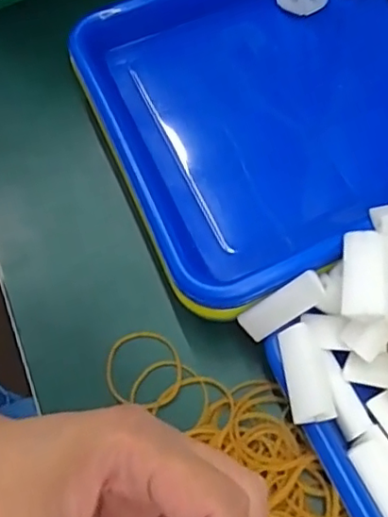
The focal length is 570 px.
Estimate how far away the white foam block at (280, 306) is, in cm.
29.5
